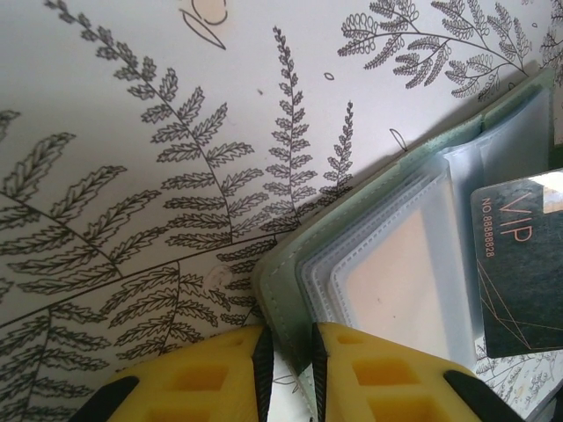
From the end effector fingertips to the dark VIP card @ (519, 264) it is 4 inches.
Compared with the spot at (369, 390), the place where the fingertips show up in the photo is higher.
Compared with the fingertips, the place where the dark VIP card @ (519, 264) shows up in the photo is higher.
